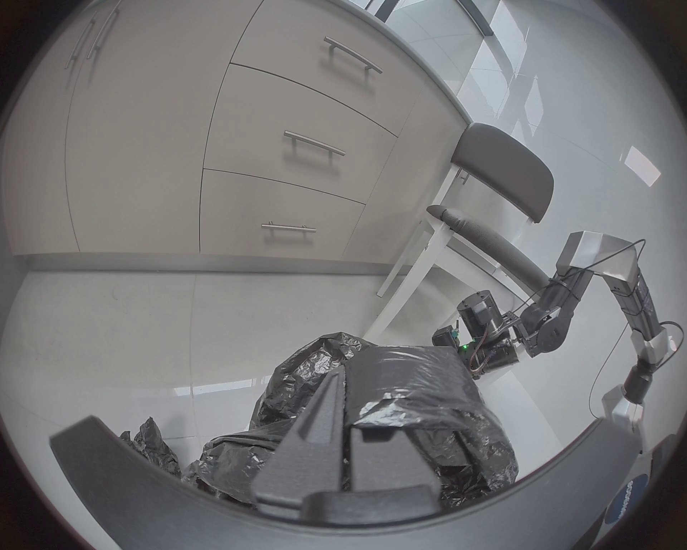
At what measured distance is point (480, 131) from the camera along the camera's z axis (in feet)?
1.364

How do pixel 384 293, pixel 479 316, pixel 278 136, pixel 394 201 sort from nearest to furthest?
pixel 479 316 → pixel 278 136 → pixel 394 201 → pixel 384 293

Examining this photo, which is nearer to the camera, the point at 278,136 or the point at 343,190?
the point at 278,136

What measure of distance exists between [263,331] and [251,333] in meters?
0.032

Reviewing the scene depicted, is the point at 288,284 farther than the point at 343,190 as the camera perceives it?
Yes

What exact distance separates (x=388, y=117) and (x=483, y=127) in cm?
34.5

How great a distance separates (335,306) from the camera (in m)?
0.644

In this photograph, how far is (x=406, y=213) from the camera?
670 mm

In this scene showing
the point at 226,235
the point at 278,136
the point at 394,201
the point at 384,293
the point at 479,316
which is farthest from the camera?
the point at 384,293

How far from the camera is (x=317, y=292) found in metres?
0.667

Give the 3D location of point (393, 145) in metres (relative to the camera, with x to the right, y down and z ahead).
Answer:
(0.144, -0.372, 0.456)

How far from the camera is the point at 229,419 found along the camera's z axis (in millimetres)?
264

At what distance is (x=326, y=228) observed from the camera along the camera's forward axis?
560 mm

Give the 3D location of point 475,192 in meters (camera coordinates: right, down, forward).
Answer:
(0.670, -0.419, 0.767)

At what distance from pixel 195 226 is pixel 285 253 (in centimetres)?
26.3

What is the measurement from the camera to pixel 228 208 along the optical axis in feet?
1.260

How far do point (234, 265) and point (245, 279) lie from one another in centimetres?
5.8

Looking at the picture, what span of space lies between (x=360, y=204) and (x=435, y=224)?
0.295m

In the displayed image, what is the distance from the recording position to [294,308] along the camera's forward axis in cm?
56.6

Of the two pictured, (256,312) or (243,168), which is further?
(256,312)

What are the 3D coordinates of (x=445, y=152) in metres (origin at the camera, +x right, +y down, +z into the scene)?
(0.365, -0.442, 0.537)

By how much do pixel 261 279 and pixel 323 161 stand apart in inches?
16.55

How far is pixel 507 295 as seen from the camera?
273 millimetres
